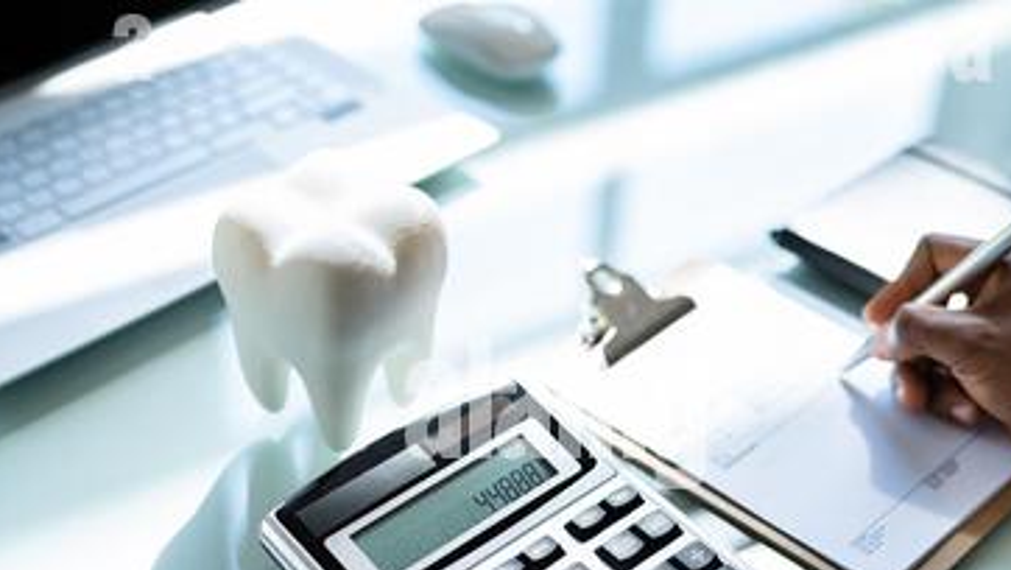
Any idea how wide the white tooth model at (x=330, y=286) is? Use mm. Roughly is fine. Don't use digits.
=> Seventy-two millimetres.
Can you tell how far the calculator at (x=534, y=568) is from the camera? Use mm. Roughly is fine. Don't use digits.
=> Seven hundred sixty-nine millimetres.
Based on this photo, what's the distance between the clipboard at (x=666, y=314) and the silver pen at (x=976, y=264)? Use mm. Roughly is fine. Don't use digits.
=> One hundred fifteen millimetres.
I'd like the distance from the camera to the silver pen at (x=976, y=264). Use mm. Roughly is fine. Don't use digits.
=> Eight hundred sixty-two millimetres.
